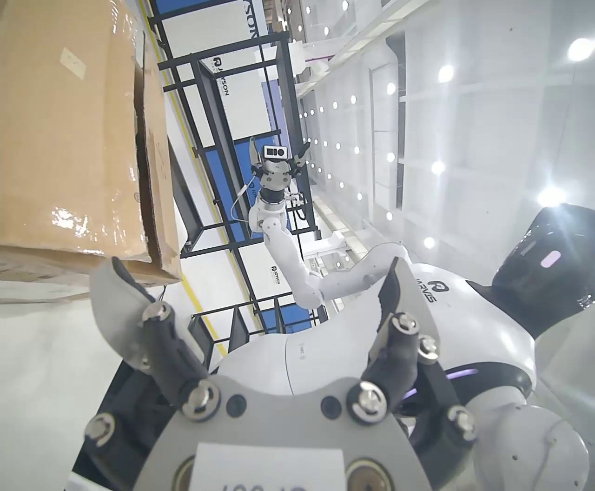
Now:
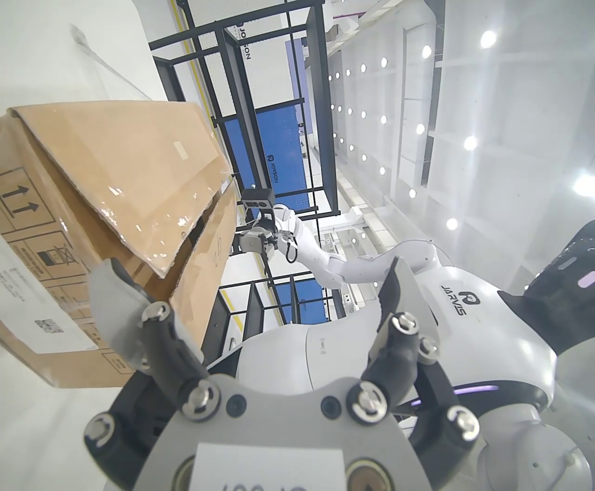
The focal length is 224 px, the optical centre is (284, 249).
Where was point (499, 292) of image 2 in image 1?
[468, 281]
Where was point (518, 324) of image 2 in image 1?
[490, 308]
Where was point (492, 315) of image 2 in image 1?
[462, 301]
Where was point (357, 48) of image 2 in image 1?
[329, 88]
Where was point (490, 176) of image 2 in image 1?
[458, 196]
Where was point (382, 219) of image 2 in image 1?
[363, 242]
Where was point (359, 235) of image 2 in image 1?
[342, 258]
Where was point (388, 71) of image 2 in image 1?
[357, 107]
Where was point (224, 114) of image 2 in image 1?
[204, 145]
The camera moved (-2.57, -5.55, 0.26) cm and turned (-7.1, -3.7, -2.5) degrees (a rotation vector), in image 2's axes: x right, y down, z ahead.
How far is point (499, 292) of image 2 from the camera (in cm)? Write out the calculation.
Same point in image 1: (468, 281)
Lens distortion: too large to triangulate
Depth ≈ 41.4 cm
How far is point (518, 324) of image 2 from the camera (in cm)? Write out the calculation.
Same point in image 1: (490, 308)
Lens distortion: too large to triangulate
Depth ≈ 35.6 cm
